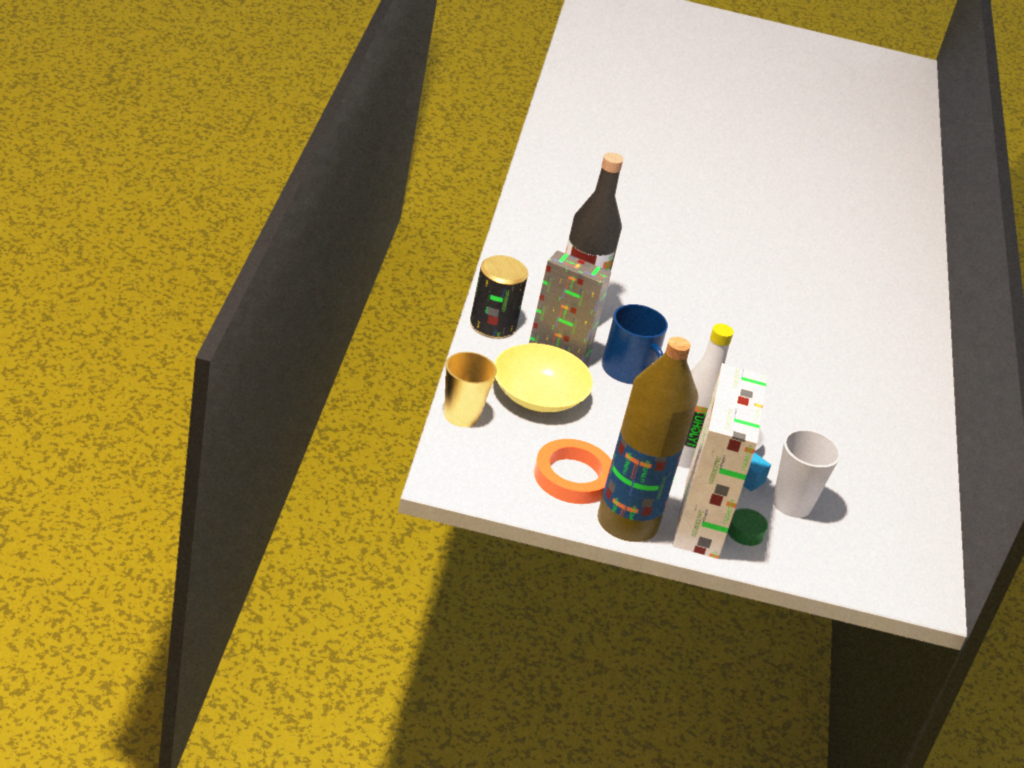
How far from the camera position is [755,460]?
2660 mm

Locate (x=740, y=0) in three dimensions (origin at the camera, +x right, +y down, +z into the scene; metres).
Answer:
(0.700, -1.174, 5.644)

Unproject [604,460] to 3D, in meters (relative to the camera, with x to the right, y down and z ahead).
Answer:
(0.131, 0.109, 2.617)

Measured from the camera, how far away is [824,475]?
2575 mm

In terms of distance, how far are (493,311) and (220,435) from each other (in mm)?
464

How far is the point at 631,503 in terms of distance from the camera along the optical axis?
248.6 centimetres

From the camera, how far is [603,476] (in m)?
2.589

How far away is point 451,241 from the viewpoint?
4321 millimetres

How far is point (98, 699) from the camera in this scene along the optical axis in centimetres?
306.1

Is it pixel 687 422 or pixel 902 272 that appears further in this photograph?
pixel 902 272

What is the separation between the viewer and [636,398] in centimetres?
240.5

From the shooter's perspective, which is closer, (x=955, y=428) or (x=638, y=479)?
(x=638, y=479)

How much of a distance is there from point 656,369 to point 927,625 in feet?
1.718

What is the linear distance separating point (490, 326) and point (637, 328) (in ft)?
0.746

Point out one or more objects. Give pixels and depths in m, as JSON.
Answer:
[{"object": "box", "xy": [721, 461], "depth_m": 2.433}, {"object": "cup", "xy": [467, 387], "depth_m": 2.600}]

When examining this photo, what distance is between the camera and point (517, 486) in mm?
2577

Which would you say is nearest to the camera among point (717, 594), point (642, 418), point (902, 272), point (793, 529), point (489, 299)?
point (642, 418)

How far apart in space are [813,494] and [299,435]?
47.84 inches
